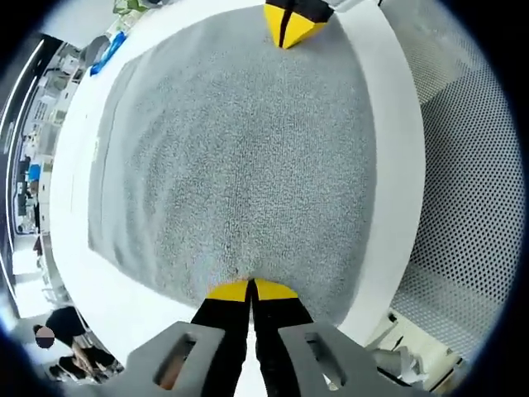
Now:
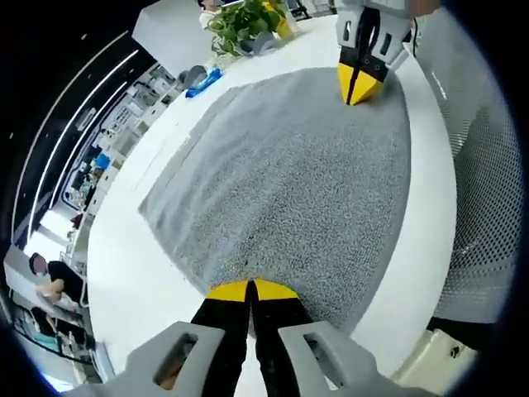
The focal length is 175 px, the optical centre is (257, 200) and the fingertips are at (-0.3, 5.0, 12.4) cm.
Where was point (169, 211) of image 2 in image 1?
[120, 241]
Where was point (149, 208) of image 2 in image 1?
[99, 245]
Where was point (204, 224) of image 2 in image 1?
[167, 245]
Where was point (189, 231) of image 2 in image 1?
[156, 257]
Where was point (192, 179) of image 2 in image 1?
[124, 196]
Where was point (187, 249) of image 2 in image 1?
[165, 276]
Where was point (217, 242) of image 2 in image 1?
[193, 259]
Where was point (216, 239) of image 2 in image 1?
[190, 256]
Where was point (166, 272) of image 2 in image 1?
[159, 302]
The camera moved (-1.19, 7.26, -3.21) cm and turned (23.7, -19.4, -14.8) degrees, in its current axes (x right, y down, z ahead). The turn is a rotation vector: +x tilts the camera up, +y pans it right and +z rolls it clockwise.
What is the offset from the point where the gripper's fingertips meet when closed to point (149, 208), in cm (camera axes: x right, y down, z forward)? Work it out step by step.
Same point in image 1: (99, 245)
Lens distortion: too large to triangulate
Depth ≈ 26.9 cm
Right of the camera ≈ -19.4 cm
Down from the camera ≈ 1.4 cm
From the fingertips = (right, down, depth) − fingertips = (-19.4, 1.4, 26.9) − (-0.3, 5.0, 12.4) = (-19.1, -3.6, 14.5) cm
Between the fingers? no
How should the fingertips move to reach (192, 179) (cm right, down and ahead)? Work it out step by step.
Same point in image 1: (124, 196)
Lens distortion: too large to triangulate
Depth ≈ 23.0 cm
Right of the camera ≈ -9.1 cm
Down from the camera ≈ -2.9 cm
From the fingertips = (right, down, depth) − fingertips = (-9.1, -2.9, 23.0) − (-0.3, 5.0, 12.4) = (-8.8, -7.9, 10.6) cm
Between the fingers? no
